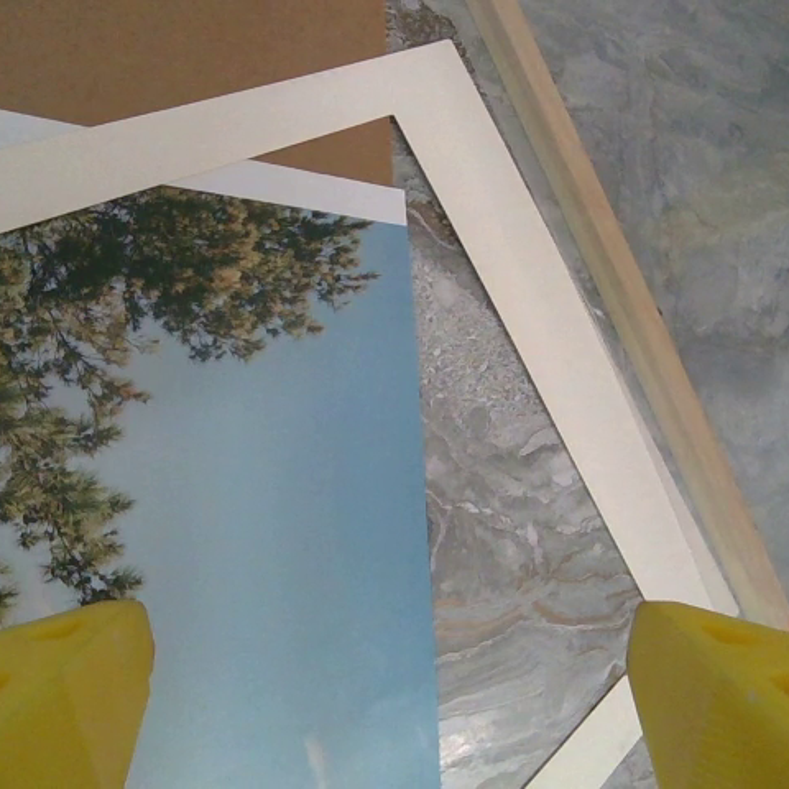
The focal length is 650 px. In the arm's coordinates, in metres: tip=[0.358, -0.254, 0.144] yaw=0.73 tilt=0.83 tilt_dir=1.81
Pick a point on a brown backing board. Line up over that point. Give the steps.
Brown backing board: at (112, 50)
Going straight down, the gripper lands at: (208, 603)
Gap right in the picture ~ -0.047 m
Gap up in the picture ~ 0.183 m
Picture right, in the arm's axes = (cos(yaw), sin(yaw)) = (cos(0.73), sin(0.73)) = (0.745, 0.667)
Picture up, in the arm's axes = (-sin(yaw), cos(yaw)) = (-0.667, 0.745)
Move = gap right * picture right + gap up * picture up = -0.047 * (0.745, 0.667) + 0.183 * (-0.667, 0.745) = (-0.157, 0.105) m
Target = tip + move = (0.358, -0.254) + (-0.157, 0.105) = (0.201, -0.149) m
Length of the move = sqrt((-0.157)**2 + 0.105**2) = 0.189 m
Already lined up (within 0.02 m)? 0.189 >= 0.02, so no
